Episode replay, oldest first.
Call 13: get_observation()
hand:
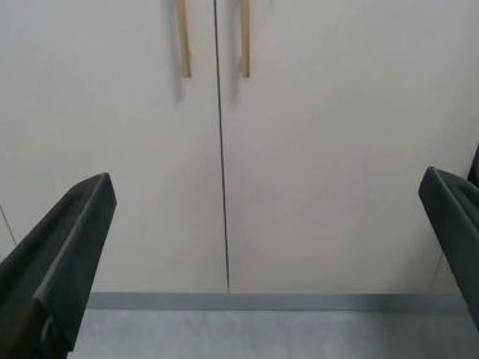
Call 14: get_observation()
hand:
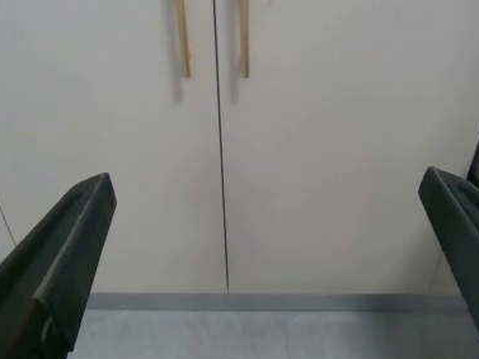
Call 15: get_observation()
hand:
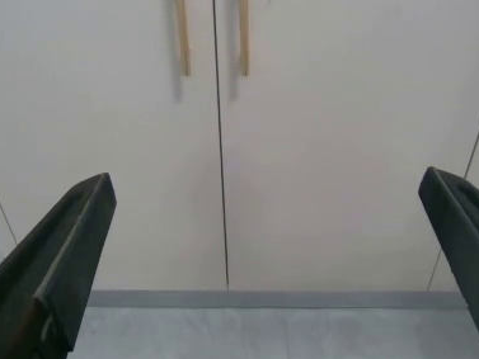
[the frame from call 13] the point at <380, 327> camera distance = 36 inches
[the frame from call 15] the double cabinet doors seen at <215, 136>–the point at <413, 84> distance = 12 inches
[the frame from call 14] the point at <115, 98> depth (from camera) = 25 inches
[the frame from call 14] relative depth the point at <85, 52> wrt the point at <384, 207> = -6 inches
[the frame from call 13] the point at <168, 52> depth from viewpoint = 23 inches
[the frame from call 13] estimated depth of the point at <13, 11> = 22 inches
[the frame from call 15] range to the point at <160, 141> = 26 inches
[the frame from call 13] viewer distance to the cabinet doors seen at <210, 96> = 25 inches
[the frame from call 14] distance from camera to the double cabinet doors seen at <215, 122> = 26 inches
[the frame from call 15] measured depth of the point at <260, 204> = 29 inches
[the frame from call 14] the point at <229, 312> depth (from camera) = 37 inches
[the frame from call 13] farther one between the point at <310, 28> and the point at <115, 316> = the point at <115, 316>
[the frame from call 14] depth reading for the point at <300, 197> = 29 inches
